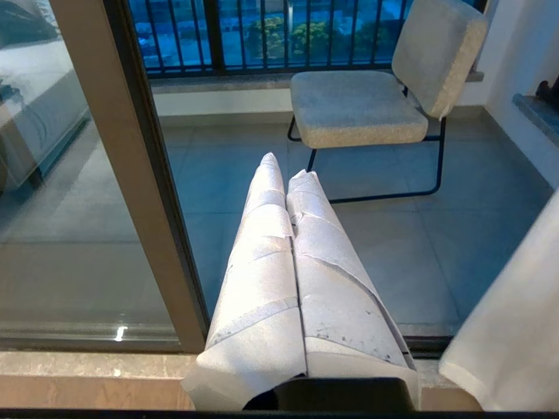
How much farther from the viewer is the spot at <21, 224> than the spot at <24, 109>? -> ~7.8 in.
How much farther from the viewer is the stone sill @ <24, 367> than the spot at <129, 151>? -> ~20.8 in.
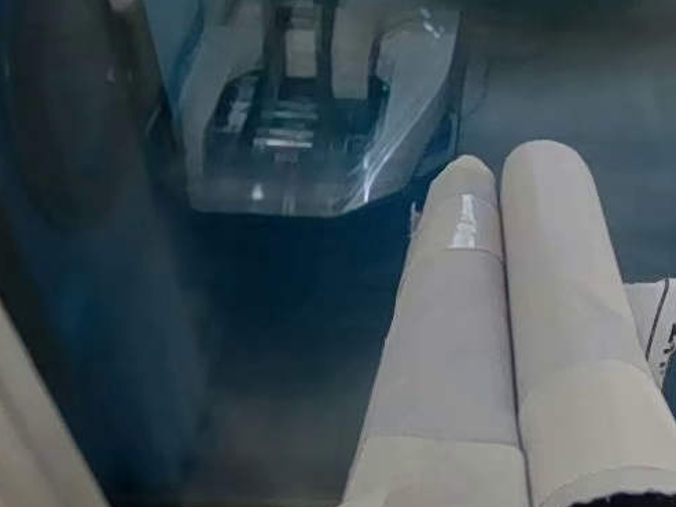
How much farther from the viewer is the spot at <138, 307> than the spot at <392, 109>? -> ~9.3 in.
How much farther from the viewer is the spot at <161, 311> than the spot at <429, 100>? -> ~9.7 in.
